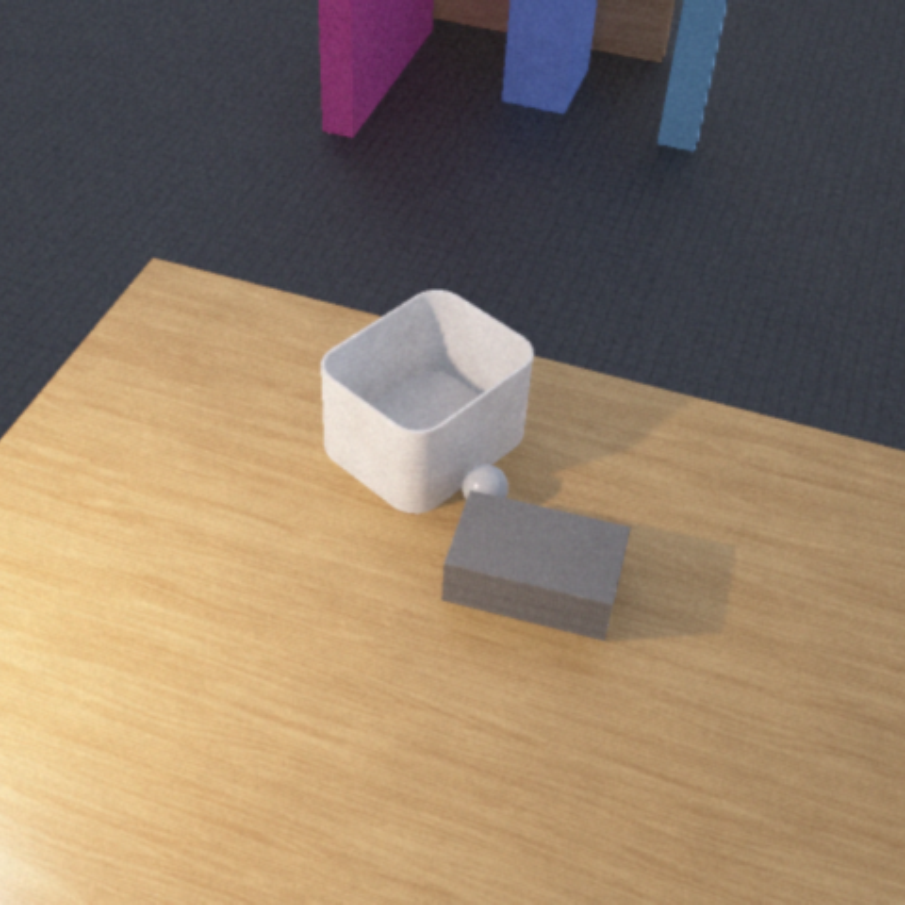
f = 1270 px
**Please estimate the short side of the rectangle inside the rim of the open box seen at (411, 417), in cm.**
12.8 cm

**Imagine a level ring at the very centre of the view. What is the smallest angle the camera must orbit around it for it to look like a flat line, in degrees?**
46 deg

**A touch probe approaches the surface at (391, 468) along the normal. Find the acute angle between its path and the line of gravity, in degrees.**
90 deg

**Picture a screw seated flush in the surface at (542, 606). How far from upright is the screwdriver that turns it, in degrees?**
90 deg

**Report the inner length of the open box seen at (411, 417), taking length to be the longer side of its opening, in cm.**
15.5 cm

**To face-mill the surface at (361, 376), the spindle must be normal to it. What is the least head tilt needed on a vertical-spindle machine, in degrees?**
90 deg

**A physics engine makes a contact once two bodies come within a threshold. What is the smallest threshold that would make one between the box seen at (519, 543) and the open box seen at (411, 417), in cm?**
3.5 cm

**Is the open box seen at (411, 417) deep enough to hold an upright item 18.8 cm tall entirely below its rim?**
nope

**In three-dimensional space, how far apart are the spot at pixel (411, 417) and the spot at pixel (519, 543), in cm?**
21.5 cm

